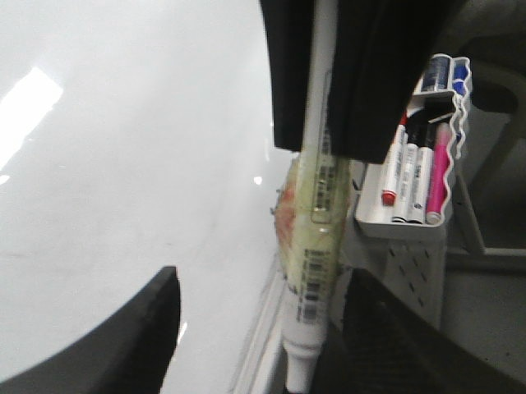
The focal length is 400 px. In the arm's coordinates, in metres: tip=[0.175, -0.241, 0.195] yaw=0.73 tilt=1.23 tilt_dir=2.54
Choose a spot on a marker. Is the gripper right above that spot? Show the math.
Marker: at (437, 189)
Spot straight below the gripper: (293, 323)
Offset right in the picture ≈ 0.054 m
Offset up in the picture ≈ 0.232 m
Picture right, in the arm's axes = (cos(yaw), sin(yaw)) = (cos(0.73), sin(0.73)) = (0.745, 0.667)
Picture up, in the arm's axes = (-sin(yaw), cos(yaw)) = (-0.667, 0.745)
Move = offset right × picture right + offset up × picture up = 0.054 × (0.745, 0.667) + 0.232 × (-0.667, 0.745) = (-0.115, 0.209) m
Target = tip + move = (0.175, -0.241) + (-0.115, 0.209) = (0.060, -0.032) m
Distance to move = √((-0.115)² + 0.209²) = 0.239 m
Lined up (within 0.02 m)? 0.239 ≥ 0.02, so no
